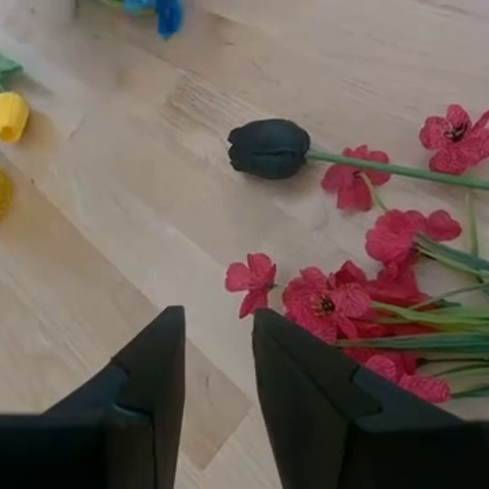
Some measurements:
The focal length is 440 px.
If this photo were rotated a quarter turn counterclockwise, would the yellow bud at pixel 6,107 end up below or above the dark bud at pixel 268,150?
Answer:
below
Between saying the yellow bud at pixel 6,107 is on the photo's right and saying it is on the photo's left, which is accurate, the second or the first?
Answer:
the second
